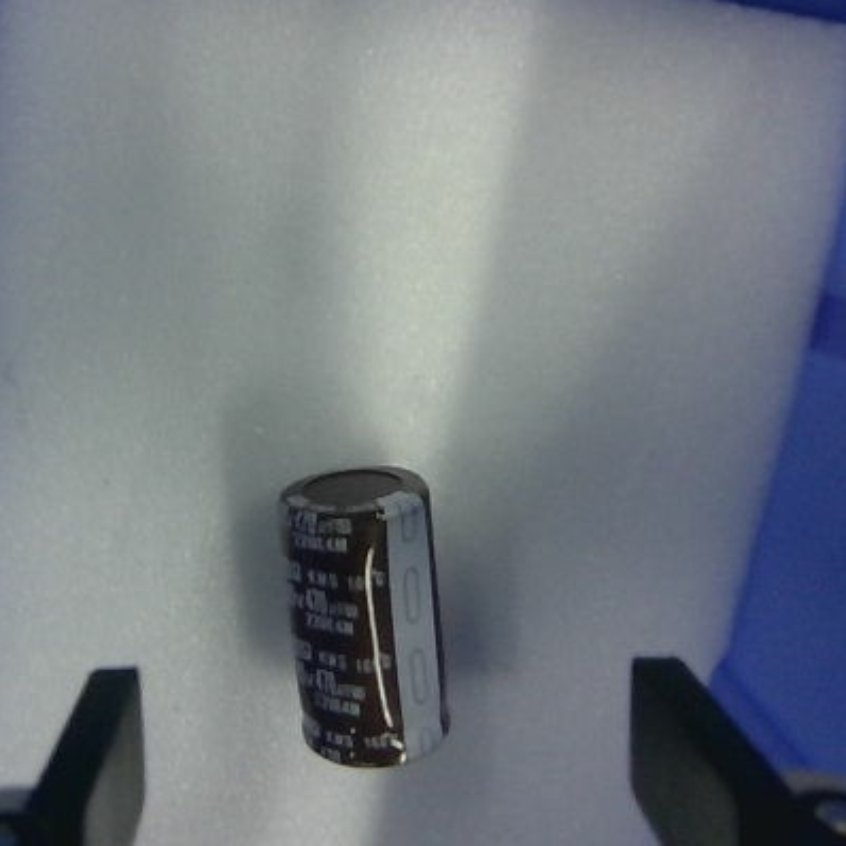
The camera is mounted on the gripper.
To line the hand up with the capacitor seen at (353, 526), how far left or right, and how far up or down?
0.1in left and 0.7in up, roughly.

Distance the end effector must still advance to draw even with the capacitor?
The capacitor: 1.5in.

